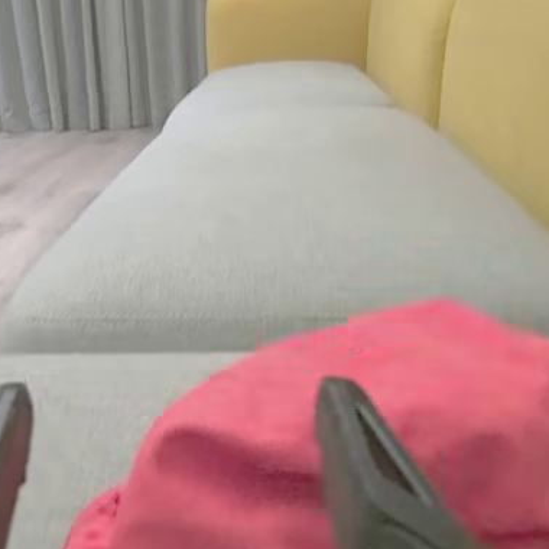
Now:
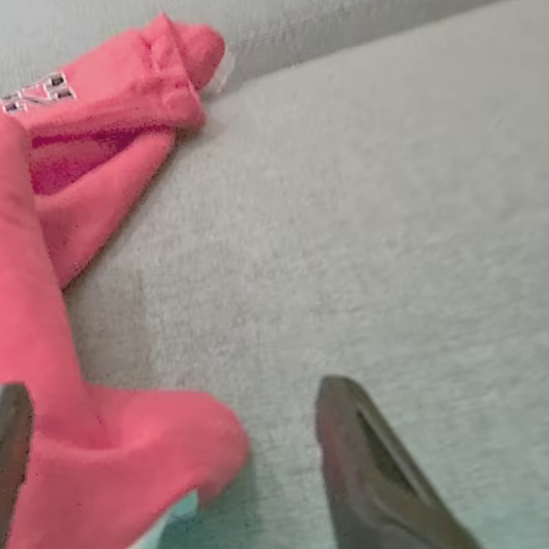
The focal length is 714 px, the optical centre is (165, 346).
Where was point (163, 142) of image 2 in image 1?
hidden
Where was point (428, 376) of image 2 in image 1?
out of view
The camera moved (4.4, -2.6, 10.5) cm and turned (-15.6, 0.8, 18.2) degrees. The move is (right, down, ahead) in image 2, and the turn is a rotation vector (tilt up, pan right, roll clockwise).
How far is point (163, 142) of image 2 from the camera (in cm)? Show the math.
Same point in image 1: hidden, so can't triangulate
Depth ≈ 27.7 cm
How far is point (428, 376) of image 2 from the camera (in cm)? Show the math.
Same point in image 1: out of view, so can't triangulate
Depth ≈ 16.2 cm
